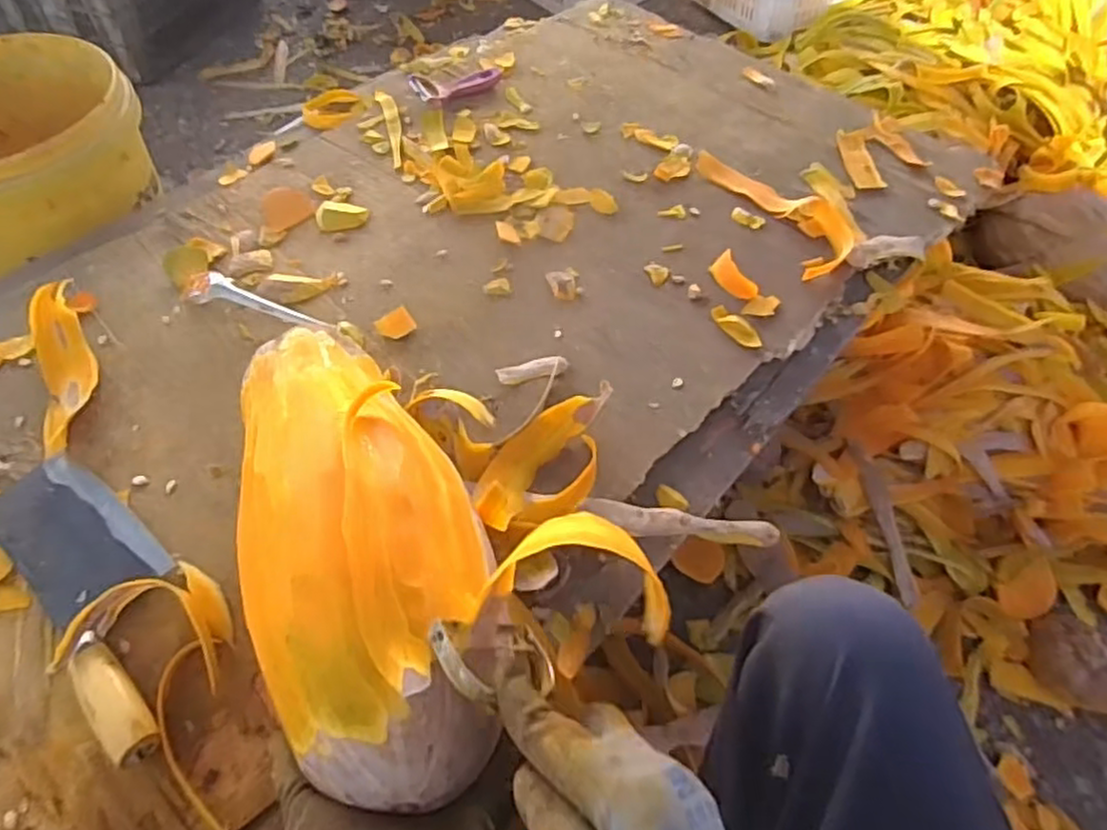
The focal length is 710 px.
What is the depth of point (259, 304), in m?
0.710
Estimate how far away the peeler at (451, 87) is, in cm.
94.2
